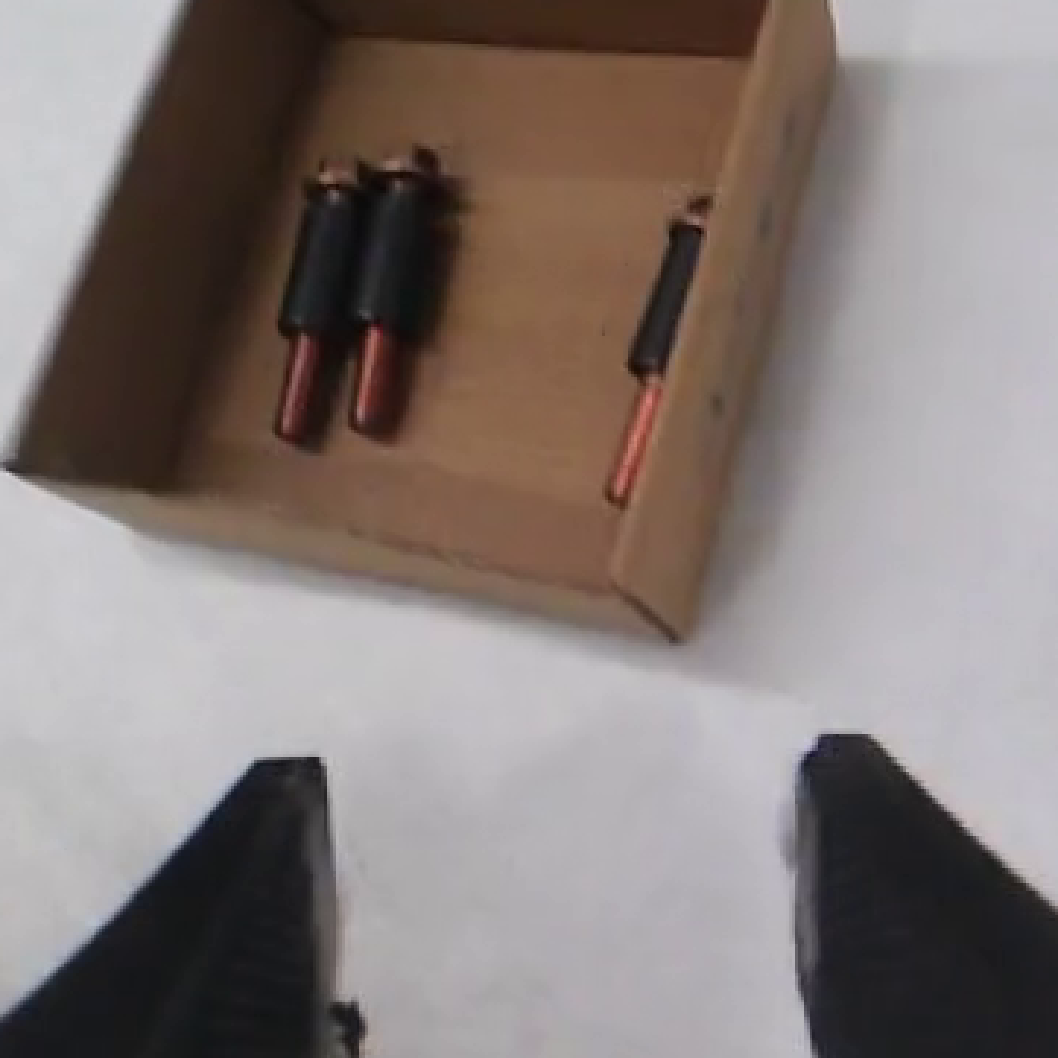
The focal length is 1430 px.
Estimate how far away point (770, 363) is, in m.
0.326
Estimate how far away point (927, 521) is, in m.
0.304
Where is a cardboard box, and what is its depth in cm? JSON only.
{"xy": [597, 68], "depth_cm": 36.5}
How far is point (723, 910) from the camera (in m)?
0.290
